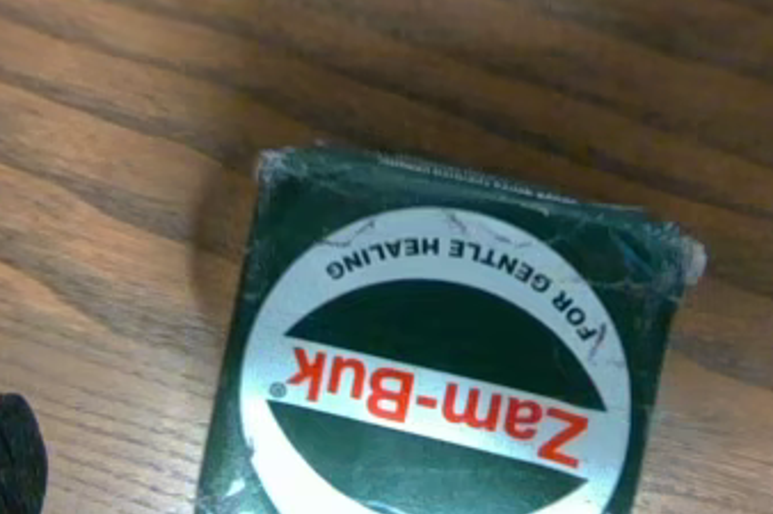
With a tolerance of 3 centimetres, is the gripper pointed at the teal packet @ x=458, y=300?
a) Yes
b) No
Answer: a
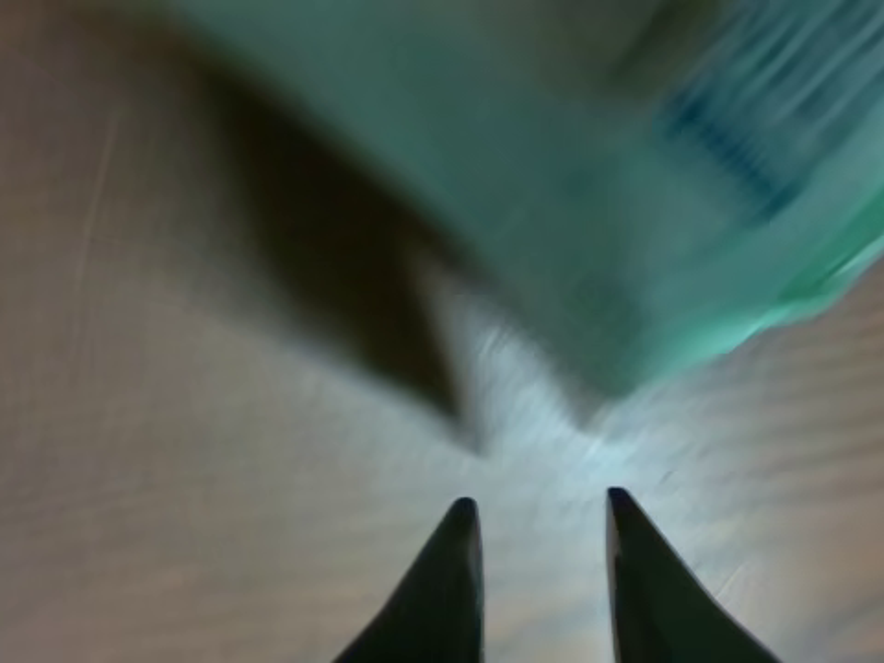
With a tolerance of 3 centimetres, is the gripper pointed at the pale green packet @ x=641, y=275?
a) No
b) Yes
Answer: a
